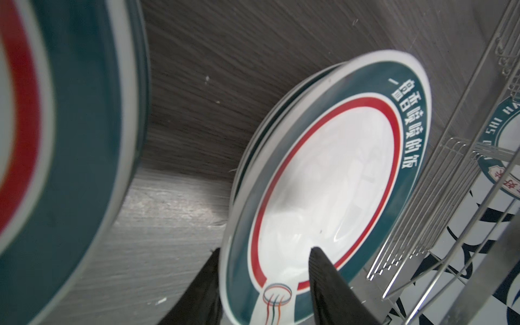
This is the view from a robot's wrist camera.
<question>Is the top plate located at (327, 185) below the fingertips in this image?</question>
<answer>No.</answer>
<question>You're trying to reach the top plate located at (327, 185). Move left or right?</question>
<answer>Right!</answer>
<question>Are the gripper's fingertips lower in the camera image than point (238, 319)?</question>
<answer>No.</answer>
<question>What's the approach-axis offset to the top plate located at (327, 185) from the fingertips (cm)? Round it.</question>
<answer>Still 5 cm.</answer>
